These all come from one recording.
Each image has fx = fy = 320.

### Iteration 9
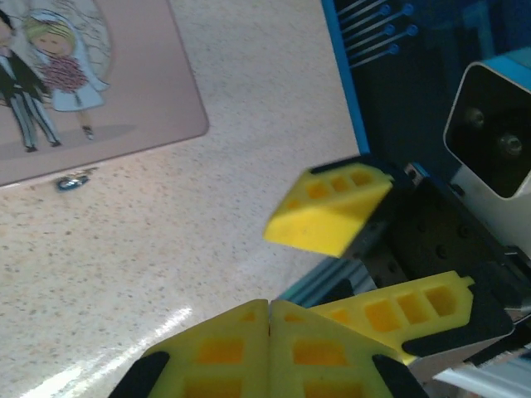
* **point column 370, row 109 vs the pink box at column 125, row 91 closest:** the pink box at column 125, row 91
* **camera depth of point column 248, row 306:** 84 millimeters
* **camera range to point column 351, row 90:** 676 millimeters
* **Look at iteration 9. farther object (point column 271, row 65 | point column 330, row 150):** point column 330, row 150

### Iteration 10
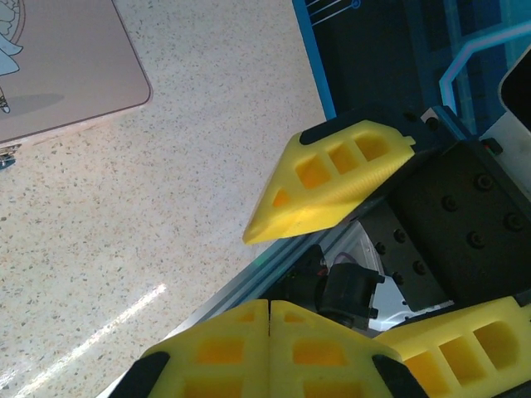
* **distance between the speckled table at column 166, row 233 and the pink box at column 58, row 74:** 200 millimeters

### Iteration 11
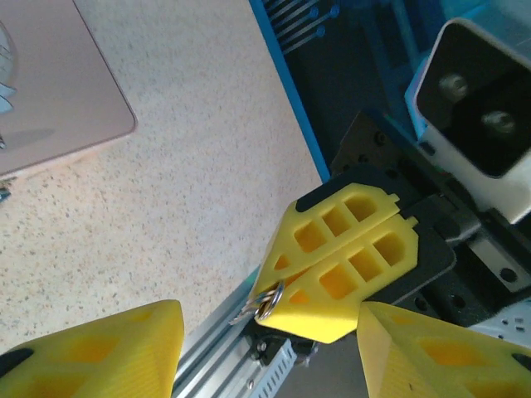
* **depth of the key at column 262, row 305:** 112 millimeters
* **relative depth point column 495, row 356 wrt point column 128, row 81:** -339 millimeters
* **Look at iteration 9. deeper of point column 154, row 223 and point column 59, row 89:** point column 154, row 223

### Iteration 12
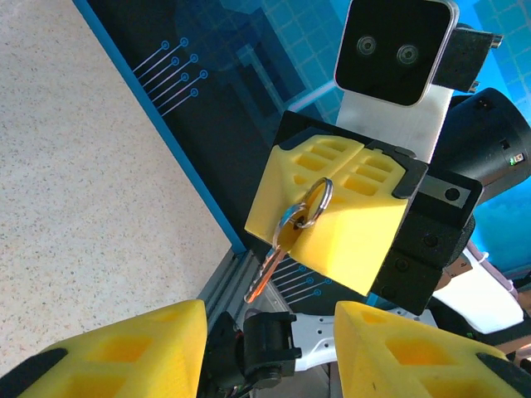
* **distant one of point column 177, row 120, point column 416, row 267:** point column 177, row 120
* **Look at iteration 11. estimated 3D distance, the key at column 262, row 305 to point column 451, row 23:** 107 millimeters
